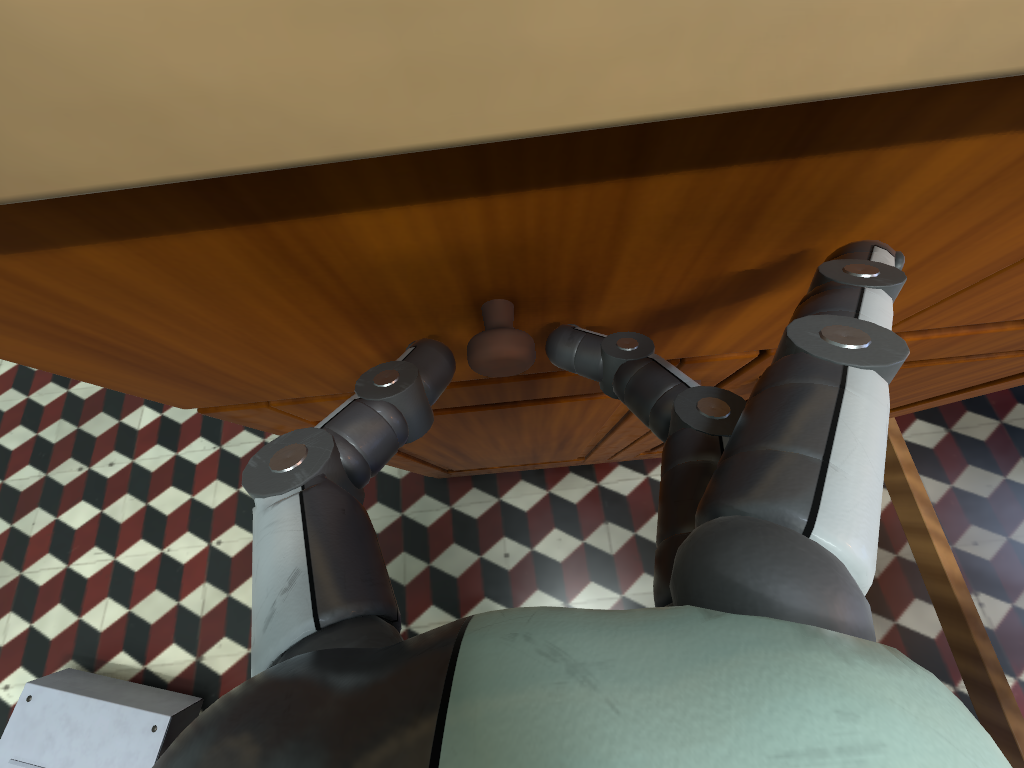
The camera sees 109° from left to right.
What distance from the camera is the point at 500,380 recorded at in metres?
0.216

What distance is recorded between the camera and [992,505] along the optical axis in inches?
26.79

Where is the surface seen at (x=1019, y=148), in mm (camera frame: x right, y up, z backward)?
(120, 56, -87)

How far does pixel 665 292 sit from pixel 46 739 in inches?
44.39

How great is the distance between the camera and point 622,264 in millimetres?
117

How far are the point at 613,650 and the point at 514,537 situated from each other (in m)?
0.740

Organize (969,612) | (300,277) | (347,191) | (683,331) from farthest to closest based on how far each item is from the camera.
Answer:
(969,612) → (683,331) → (300,277) → (347,191)

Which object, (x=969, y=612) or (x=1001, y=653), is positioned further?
(x=1001, y=653)

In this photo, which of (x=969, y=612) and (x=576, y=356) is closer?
(x=576, y=356)

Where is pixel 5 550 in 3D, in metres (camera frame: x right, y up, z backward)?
(-1.067, -0.351, -0.777)

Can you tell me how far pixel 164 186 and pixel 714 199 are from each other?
0.415 ft

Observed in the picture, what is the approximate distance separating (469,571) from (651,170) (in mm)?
751

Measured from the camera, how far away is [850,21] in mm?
45

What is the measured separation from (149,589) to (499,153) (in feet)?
3.526

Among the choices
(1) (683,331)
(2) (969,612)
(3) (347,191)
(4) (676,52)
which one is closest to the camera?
(4) (676,52)

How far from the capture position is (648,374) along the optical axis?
0.101 metres

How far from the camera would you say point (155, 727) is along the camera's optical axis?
59.9 cm

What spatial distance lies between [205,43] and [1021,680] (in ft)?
3.776

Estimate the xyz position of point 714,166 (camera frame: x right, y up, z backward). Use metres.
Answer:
(0.047, 0.050, -0.085)

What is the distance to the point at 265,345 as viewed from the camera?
14.8 cm

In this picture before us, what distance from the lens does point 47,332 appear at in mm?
126

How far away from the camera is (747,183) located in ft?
0.297

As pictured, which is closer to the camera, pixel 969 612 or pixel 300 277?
pixel 300 277
